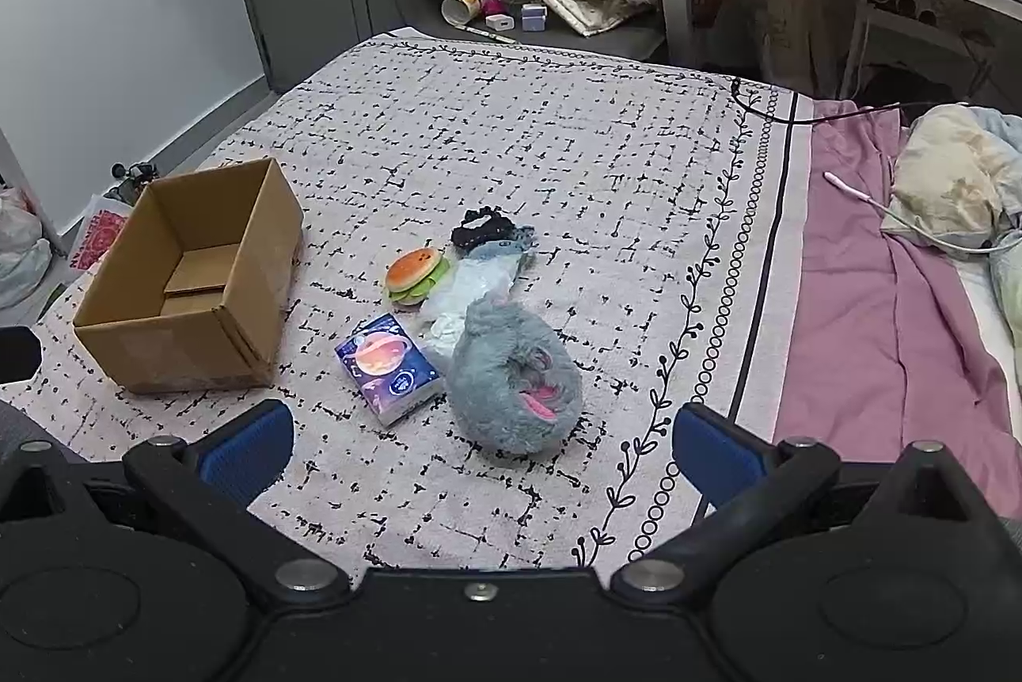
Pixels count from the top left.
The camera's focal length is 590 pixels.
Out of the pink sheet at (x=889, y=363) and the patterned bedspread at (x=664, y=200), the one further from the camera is the patterned bedspread.
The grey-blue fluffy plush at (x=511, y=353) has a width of 9cm.
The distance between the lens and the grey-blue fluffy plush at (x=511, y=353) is 36cm.
